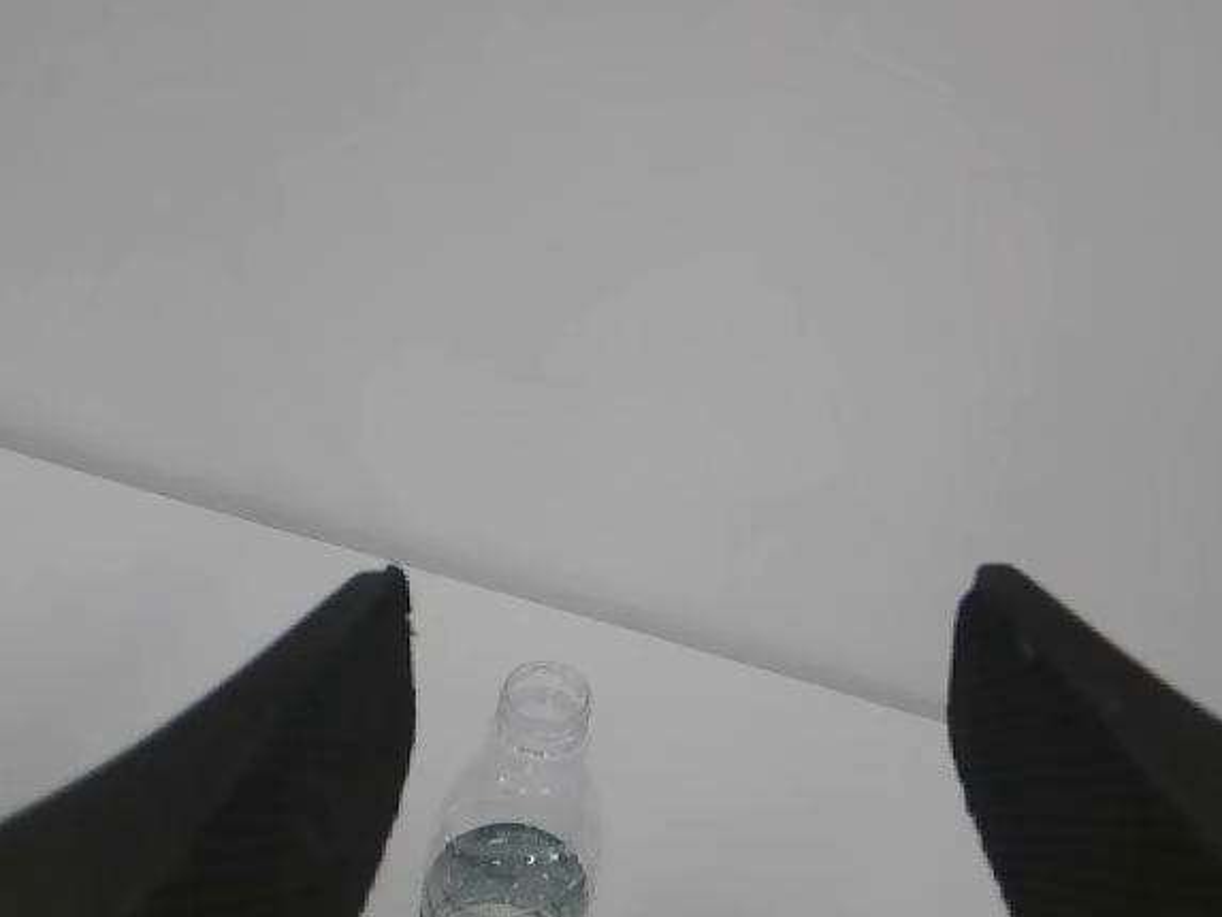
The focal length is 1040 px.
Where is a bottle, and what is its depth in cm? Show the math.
Pixel: (515, 858)
Endpoints: (448, 798), (593, 798)
Apparent span = 593 - 448 = 145 px
Actual span: about 4.9 cm
Distance from the camera = focal length * actual span / apparent span = 1040 * 4.9 / 145 = 35.1 cm
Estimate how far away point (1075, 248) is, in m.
0.49
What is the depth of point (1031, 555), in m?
0.57
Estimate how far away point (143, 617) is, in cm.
56.2
